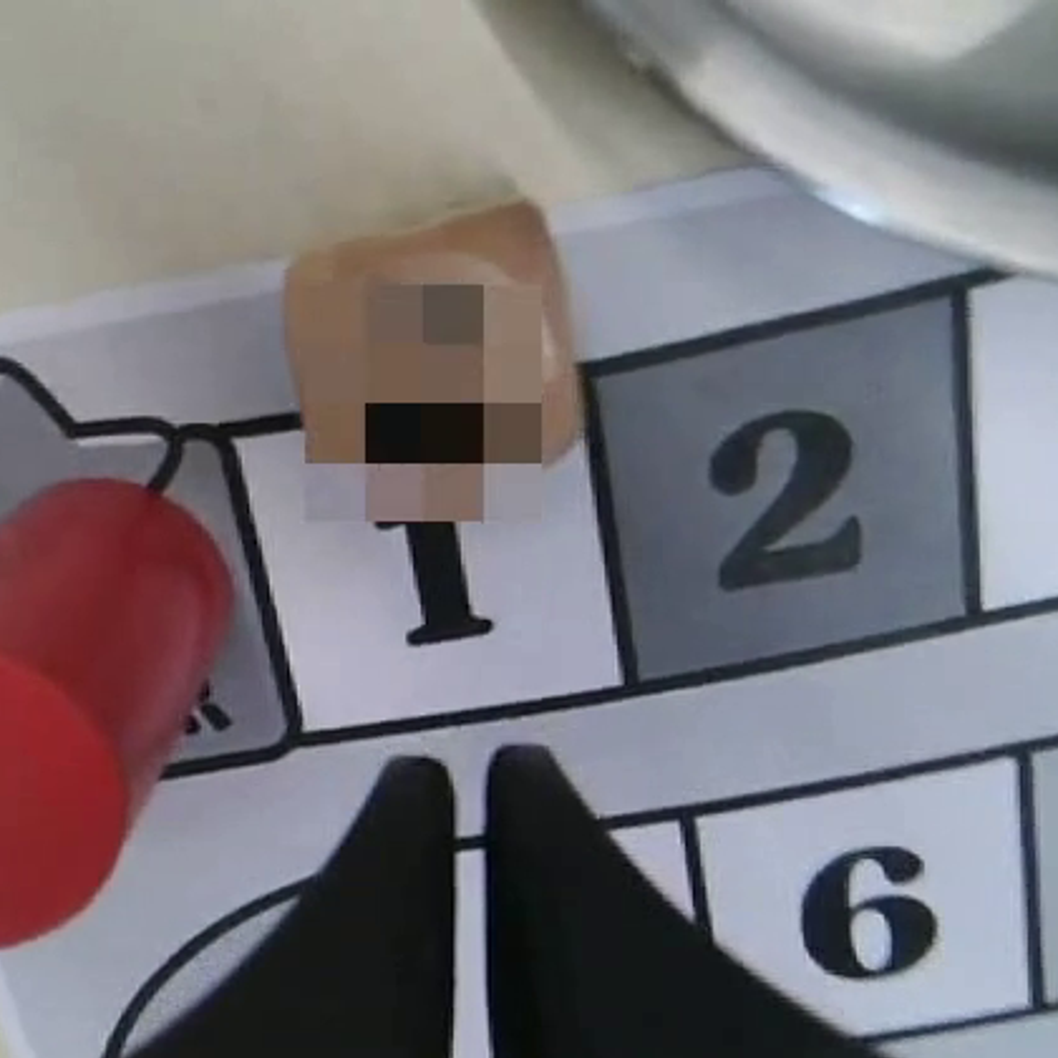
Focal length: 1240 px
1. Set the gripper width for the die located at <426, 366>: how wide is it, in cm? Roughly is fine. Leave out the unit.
3
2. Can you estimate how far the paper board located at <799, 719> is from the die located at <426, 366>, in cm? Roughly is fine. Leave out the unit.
8
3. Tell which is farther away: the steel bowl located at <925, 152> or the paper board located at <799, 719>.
paper board
